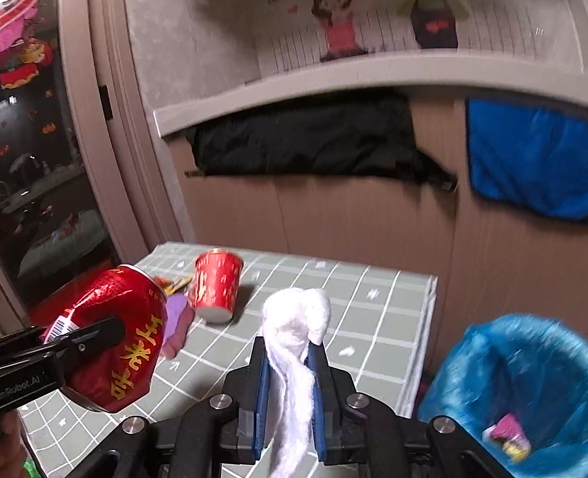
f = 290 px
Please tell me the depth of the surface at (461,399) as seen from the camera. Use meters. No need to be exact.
0.20 meters or so.
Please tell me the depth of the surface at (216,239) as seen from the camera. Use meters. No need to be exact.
1.01 meters or so.
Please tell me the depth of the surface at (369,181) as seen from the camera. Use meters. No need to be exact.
0.55 meters or so.
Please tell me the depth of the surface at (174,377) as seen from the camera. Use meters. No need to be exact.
0.29 meters or so.
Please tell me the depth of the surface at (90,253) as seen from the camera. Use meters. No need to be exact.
1.12 meters or so.
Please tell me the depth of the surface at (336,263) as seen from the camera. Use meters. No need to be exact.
0.43 meters or so.
